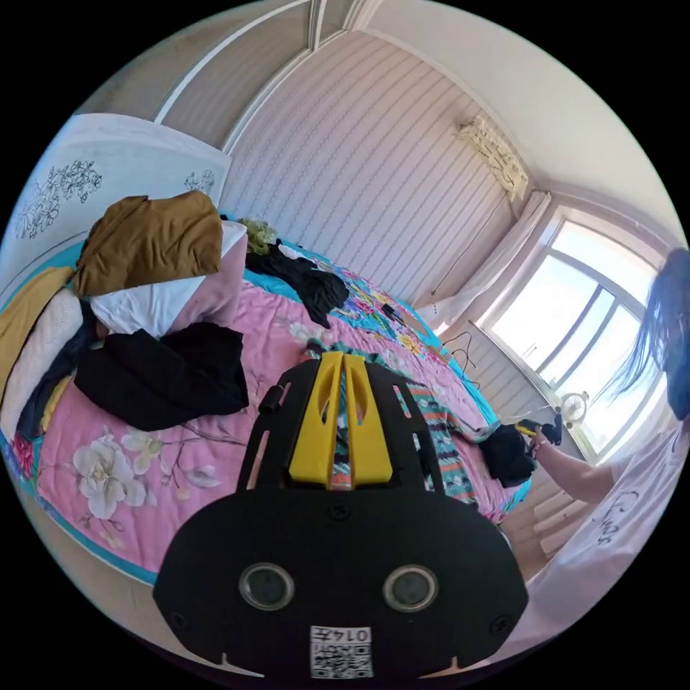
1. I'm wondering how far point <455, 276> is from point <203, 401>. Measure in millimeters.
2389 mm.
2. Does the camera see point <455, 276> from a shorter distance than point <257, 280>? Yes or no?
No.
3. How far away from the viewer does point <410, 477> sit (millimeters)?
59 mm.
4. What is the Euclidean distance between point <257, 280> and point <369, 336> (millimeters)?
549 mm.
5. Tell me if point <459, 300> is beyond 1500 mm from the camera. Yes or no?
Yes.
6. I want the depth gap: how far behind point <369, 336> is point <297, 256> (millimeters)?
238 mm.
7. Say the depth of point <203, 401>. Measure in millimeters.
254 mm.
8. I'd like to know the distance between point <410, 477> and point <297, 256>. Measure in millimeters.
1343 mm.
